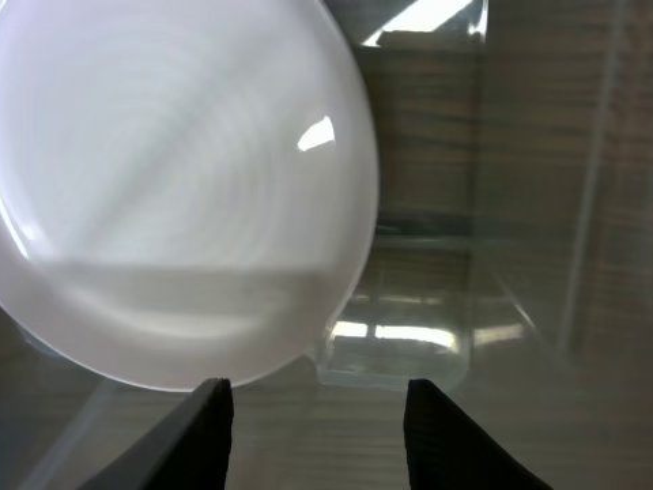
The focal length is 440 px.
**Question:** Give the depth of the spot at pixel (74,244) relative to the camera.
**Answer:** Its depth is about 0.192m.

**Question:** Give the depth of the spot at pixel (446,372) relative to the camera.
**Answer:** Its depth is about 0.210m.

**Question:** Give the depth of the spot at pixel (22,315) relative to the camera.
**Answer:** Its depth is about 0.186m.

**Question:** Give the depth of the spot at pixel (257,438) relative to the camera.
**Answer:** Its depth is about 0.246m.

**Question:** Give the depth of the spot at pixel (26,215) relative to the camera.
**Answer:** Its depth is about 0.188m.

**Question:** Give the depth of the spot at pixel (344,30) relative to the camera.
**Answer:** Its depth is about 0.165m.

